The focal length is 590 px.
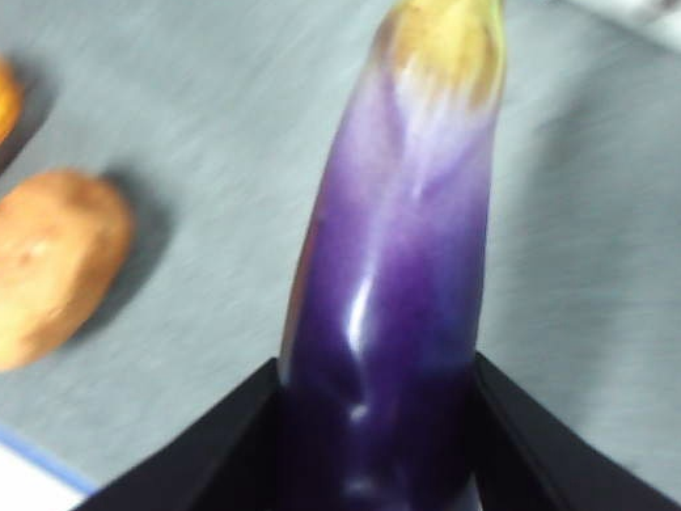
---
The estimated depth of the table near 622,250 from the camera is 0.281 m.
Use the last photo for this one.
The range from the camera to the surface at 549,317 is 0.280 m.
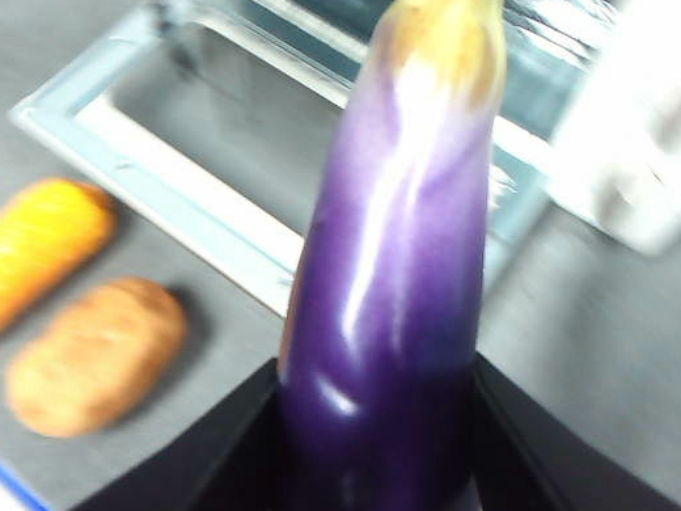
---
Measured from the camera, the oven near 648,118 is 0.256 m away.
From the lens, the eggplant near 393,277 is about 0.088 m away.
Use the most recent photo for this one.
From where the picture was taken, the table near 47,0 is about 0.470 m away.
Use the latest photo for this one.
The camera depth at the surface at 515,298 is 0.361 m.
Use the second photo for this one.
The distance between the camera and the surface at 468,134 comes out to 0.090 m.
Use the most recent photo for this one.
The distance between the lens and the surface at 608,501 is 0.070 m.
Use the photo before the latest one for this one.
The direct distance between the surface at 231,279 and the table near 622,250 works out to 0.191 m.
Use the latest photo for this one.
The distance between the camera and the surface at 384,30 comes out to 0.095 m.
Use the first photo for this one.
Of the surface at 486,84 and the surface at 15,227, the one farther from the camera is the surface at 15,227.
